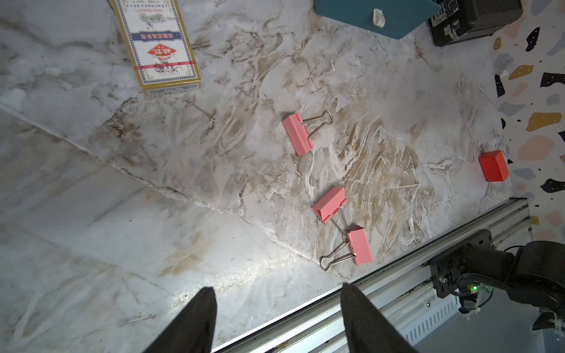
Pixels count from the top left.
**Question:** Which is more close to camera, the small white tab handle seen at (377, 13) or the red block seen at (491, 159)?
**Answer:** Going with the small white tab handle.

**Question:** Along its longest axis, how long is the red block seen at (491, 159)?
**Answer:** It's about 6 centimeters long.

